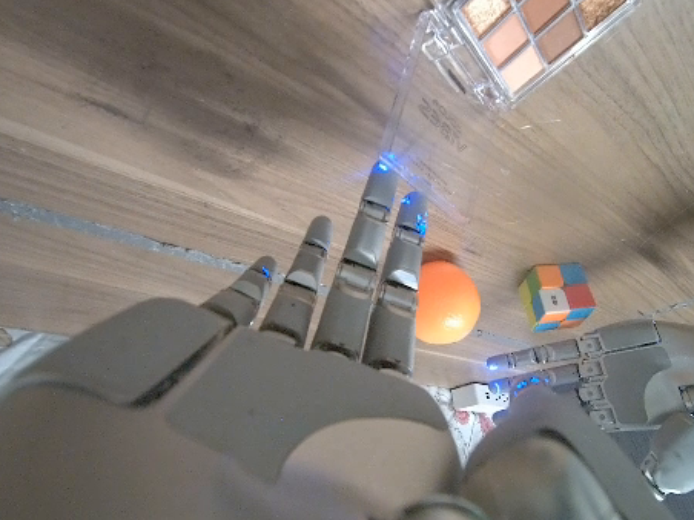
Estimate depth: the surface at x=198, y=103. (in centimetres)
Answer: 19.9
How much distance separates the camera from the surface at x=163, y=39, in centimetres?
Answer: 17.2
Depth-wise, which is further back, the surface at x=60, y=266 or the surface at x=120, y=88?
Answer: surface at x=60, y=266
The surface at x=249, y=186 is less than 10 cm from camera, true? Reply YES or NO.
Answer: NO.
Estimate, in the real 3D scene, the distance from the surface at x=60, y=266 to the surface at x=120, y=88. (in centimetres)
Answer: 21.5
The surface at x=198, y=103 to the surface at x=163, y=39, how far, in centimetres?
Answer: 3.2
